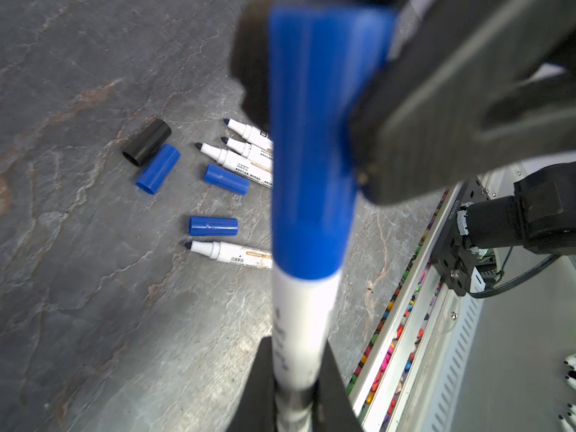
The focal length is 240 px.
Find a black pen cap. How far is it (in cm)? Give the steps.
Pixel: (146, 142)
Opposite edges: (129, 161), (167, 123)
Size in pixels = √((167 − 129)² + (161 − 123)²) = 54 px
True size ≈ 3.5 cm
Depth = focal length × true size / size in pixels = 240 × 3.5 / 54 = 15.6 cm
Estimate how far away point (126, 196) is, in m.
0.165
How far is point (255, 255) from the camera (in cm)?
18.6
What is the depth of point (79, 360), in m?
0.138
